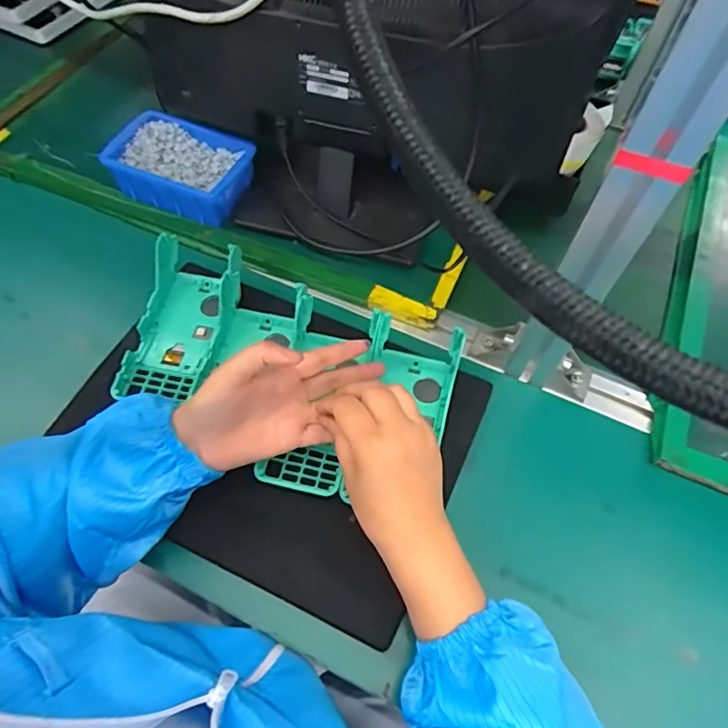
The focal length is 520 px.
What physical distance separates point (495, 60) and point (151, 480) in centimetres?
44.4

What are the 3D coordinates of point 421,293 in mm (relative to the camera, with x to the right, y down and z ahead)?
(62, -76, 568)

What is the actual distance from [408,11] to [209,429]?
1.252 feet

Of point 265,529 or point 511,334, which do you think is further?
point 511,334

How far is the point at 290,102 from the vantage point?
0.52m

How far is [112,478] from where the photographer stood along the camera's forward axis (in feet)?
1.25

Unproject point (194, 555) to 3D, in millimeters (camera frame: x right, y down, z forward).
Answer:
(-139, 156, 425)

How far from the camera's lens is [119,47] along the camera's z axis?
28.88 inches

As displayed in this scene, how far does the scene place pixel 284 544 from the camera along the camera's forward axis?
431mm

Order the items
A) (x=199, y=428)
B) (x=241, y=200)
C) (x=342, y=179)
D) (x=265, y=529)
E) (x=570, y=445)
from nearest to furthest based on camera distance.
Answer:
1. (x=199, y=428)
2. (x=265, y=529)
3. (x=570, y=445)
4. (x=342, y=179)
5. (x=241, y=200)

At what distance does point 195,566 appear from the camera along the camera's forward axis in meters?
0.42

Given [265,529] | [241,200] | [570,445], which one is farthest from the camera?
[241,200]

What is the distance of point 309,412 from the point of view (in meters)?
0.43

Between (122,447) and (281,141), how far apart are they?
36.3 centimetres

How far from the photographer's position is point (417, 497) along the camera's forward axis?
0.37 metres

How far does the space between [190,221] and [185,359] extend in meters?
0.19

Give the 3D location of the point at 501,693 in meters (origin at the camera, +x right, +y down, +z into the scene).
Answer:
(0.079, 0.189, 0.299)

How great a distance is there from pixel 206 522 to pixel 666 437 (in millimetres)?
407

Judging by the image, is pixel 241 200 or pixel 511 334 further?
pixel 241 200

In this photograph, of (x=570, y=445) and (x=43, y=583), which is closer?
(x=43, y=583)

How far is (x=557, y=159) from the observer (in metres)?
0.52

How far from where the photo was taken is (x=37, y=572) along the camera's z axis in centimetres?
39.0

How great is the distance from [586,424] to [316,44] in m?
0.43
